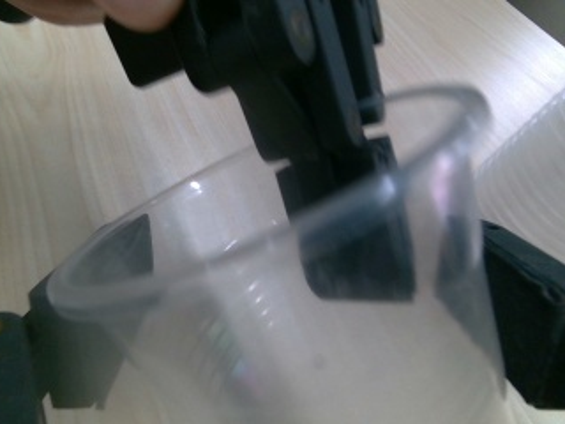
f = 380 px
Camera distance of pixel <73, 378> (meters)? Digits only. 0.068
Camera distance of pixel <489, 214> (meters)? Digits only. 0.178
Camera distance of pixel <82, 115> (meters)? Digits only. 0.199
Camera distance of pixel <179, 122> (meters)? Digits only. 0.216
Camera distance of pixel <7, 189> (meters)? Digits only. 0.164
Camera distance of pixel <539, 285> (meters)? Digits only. 0.069
